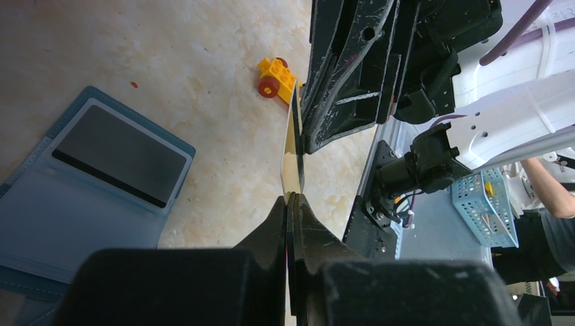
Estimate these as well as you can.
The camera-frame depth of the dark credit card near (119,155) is 23.1 cm.
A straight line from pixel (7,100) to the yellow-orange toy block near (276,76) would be 26.7 cm long.
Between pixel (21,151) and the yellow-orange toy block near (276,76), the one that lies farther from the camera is the yellow-orange toy block near (276,76).
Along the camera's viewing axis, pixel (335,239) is 8.9 cm out.
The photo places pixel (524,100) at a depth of 36.3 cm.
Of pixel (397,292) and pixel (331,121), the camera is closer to pixel (397,292).
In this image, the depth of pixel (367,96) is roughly 20.2 cm.
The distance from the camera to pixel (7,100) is 20.3 cm.
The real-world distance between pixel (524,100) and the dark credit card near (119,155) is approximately 45.5 cm.
